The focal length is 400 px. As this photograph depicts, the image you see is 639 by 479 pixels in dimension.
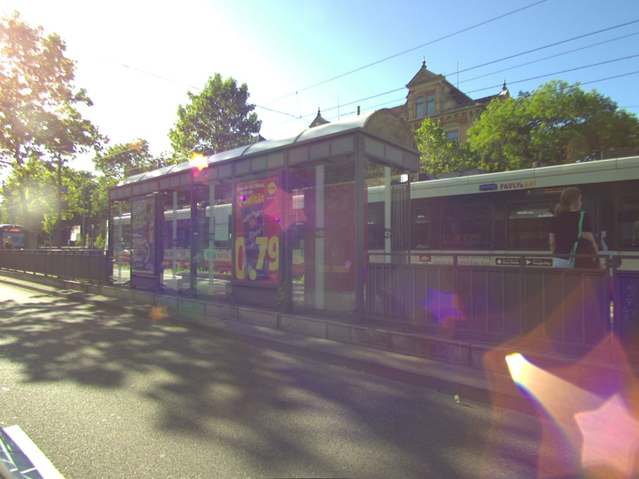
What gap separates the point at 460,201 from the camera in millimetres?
11356

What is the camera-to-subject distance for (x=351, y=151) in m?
5.49

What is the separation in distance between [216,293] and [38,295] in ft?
23.8

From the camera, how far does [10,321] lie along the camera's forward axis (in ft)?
26.6

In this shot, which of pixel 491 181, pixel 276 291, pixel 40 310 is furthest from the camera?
pixel 491 181

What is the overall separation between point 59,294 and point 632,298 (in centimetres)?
1326

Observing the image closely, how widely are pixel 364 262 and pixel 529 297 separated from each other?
2.05 metres

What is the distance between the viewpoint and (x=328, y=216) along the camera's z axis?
19.5 ft

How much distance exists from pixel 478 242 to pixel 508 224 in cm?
293

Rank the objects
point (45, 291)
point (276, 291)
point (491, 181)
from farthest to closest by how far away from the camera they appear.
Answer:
point (45, 291)
point (491, 181)
point (276, 291)

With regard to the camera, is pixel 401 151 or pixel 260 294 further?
pixel 260 294

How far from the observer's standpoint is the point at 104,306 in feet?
30.3

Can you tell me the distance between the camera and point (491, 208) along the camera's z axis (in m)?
10.8

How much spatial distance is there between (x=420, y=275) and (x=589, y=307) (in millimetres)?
1666

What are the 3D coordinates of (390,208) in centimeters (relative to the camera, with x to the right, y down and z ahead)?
(108, -45, 606)

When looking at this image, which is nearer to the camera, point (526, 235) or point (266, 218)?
point (266, 218)

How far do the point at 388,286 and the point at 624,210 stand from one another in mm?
9403

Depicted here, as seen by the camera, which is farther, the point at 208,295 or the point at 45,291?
the point at 45,291

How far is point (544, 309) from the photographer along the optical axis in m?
3.90

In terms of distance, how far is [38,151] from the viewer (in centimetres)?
1935

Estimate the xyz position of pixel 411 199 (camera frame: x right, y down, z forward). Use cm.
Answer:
(149, -63, 649)

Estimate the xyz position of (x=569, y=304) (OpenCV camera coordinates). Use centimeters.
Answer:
(233, 59, 377)

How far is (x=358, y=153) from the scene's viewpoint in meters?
5.38
